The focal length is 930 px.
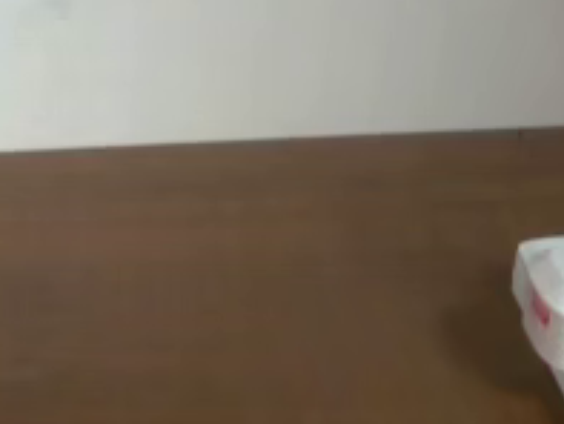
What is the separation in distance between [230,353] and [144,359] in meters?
0.038

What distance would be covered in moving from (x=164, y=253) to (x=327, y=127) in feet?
0.604

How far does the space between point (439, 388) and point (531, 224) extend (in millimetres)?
159

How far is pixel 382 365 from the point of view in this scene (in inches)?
16.09

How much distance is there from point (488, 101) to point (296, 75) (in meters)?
0.124

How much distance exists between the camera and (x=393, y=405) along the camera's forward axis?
0.385 meters

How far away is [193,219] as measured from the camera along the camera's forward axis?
528mm

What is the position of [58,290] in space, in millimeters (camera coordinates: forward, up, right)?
(459, -40, -113)

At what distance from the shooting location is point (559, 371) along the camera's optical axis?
36.8 cm

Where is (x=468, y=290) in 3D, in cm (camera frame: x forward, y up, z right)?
(46.5, -3.8, 8.5)

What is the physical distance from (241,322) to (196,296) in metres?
0.032

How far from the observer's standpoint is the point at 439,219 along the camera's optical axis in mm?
529

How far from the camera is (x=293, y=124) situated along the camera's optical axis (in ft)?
2.069

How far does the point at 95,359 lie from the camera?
407 mm

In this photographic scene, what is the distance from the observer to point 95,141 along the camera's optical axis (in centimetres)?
62.2

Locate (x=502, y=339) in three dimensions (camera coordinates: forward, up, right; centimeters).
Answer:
(42.9, -5.6, 9.3)

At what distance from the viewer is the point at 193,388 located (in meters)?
0.392
